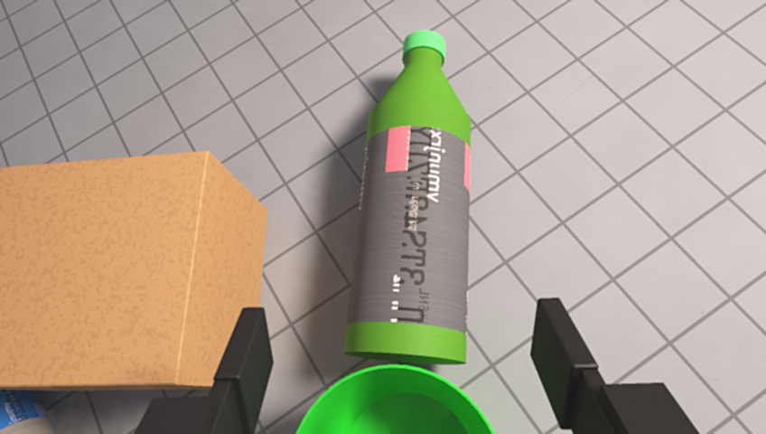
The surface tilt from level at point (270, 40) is 0 degrees.
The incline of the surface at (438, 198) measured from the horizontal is 30 degrees.
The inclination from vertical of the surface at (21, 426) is 29 degrees.
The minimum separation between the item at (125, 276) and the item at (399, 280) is 7 cm.
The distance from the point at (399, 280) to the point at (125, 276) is 14 cm.
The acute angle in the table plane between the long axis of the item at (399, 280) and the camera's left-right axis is 85 degrees.
